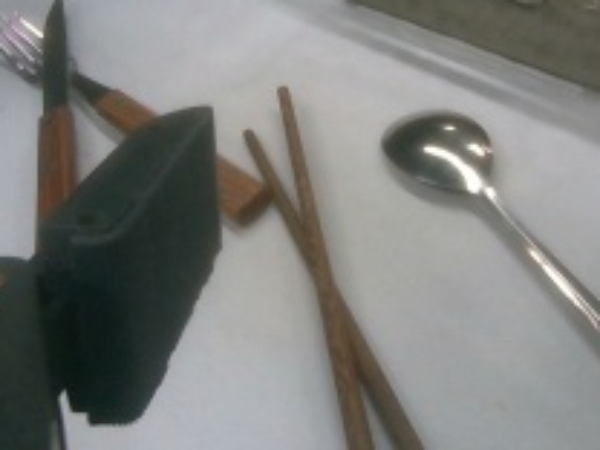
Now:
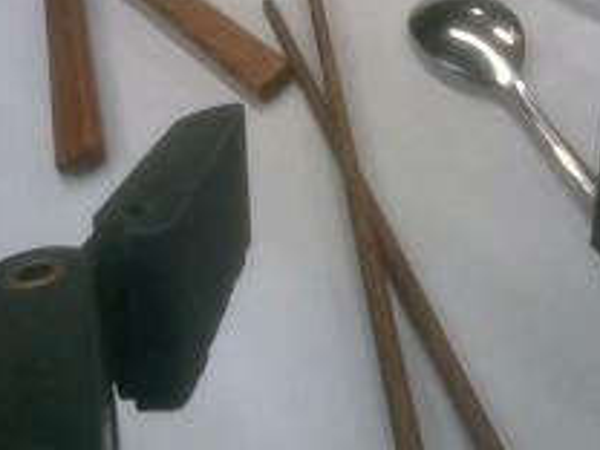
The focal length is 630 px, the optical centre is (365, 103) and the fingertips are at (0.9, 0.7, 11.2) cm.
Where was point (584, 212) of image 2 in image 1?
[563, 312]
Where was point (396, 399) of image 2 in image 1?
out of view
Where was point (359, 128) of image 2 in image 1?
[333, 245]
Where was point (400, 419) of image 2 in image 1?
out of view
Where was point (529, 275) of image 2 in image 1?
[512, 383]
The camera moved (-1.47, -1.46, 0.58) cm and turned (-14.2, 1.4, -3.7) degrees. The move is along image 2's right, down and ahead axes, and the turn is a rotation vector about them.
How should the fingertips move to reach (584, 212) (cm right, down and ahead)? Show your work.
In image 1: (563, 312)
Lens distortion: small
With the camera's turn undone = (563, 312) rotated by (14.2, -1.4, 3.7) degrees = (528, 159)
Parallax in x = 528 - 584 = -56 px
Pixels from centre = 528 - 365 = 163 px
Depth = (focal length · move right - pixels from centre · move ahead) / parallax = (630 · (-1.47) - 163 · 0.58) / (-56) = (-926.1 - 94.54) / (-56) = -1020.64 / (-56) = 18.2 cm
Right of the camera = (x - centre x) · depth / focal length = (584 - 365) · 18.2 / 630 = 6.3 cm
Down from the camera = (y - centre y) · depth / focal length = (212 - 103) · 18.2 / 630 = 3.1 cm
From the fingertips = (right, down, depth) - fingertips = (6.3, 3.1, 18.2) - (0.9, 0.7, 11.2) = (5.4, 2.4, 7.0) cm
Between the fingers? no
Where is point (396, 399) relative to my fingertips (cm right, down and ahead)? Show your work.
In image 1: out of view, so can't triangulate
Depth by eye ≈ 16.3 cm
Right of the camera = (x - centre x) · depth / focal length = (396 - 365) · 16.3 / 630 = 0.8 cm
Down from the camera = (y - centre y) · depth / focal length = (399 - 103) · 16.3 / 630 = 7.7 cm
From the fingertips = (right, down, depth) - fingertips = (0.8, 7.7, 16.3) - (0.9, 0.7, 11.2) = (-0.1, 7.0, 5.1) cm
Between the fingers? no
